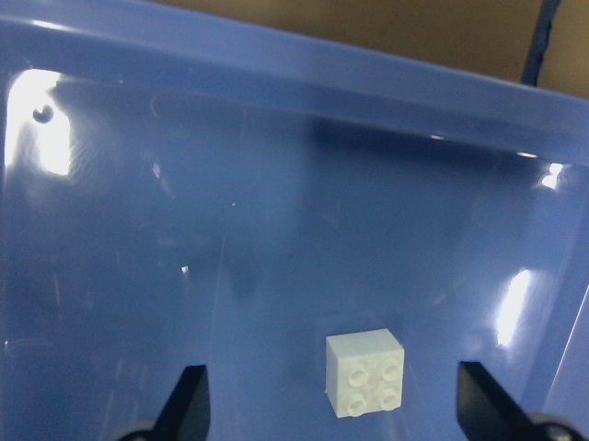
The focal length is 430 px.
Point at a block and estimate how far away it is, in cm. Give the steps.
Position in the image: (364, 360)
Endpoints: (364, 332), (364, 412)
Size in pixels = 412 − 332 = 80 px
Actual size ≈ 3.6 cm
Depth = focal length × actual size / size in pixels = 430 × 3.6 / 80 = 19.4 cm
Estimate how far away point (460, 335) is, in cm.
22.7
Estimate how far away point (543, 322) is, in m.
0.24
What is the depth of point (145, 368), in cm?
19.0
